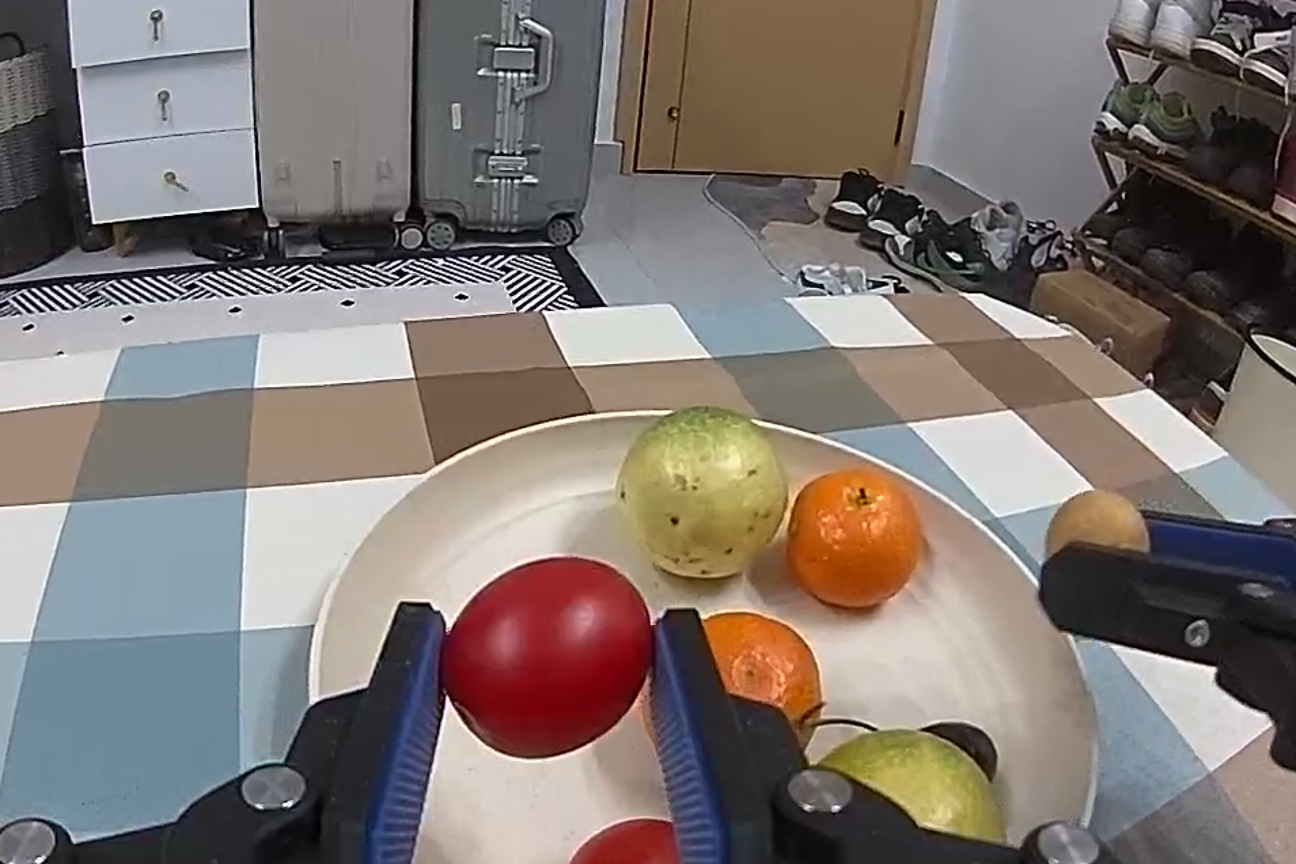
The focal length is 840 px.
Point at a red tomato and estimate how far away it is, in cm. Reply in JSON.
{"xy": [544, 662], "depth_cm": 10.7}
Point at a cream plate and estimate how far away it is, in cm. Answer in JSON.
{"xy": [966, 643], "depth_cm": 21.7}
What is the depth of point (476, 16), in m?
1.37
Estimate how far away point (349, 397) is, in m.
0.32
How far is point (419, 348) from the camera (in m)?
0.35
